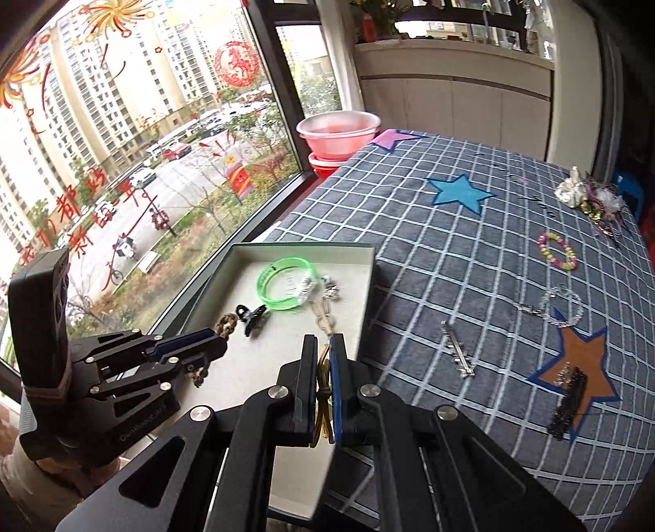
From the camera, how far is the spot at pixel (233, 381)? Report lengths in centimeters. about 24.9 centimeters
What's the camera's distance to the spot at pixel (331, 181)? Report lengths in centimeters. about 47.2 centimeters
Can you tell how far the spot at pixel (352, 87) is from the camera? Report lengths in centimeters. about 114.7 centimeters
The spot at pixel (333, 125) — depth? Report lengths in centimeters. about 116.4 centimeters
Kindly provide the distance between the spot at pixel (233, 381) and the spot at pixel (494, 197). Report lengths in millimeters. about 483 millimeters
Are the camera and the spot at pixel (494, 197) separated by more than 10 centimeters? yes
